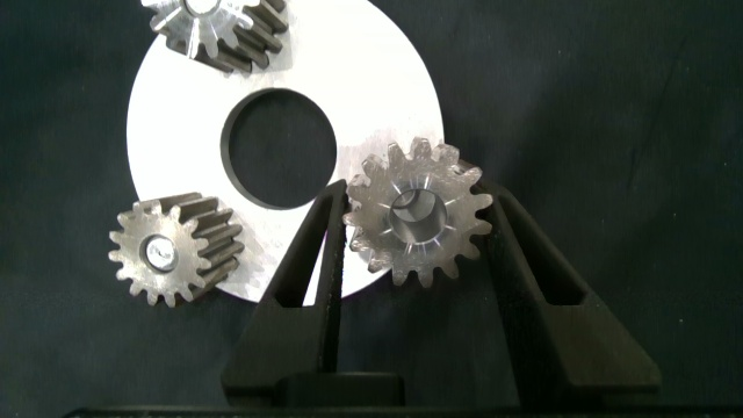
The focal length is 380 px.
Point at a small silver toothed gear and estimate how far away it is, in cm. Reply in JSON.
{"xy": [179, 245], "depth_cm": 13.3}
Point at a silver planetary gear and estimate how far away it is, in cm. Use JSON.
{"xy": [221, 30], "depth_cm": 12.2}
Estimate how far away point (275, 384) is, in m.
0.064
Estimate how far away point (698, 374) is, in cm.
15.7
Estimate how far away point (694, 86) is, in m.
0.140
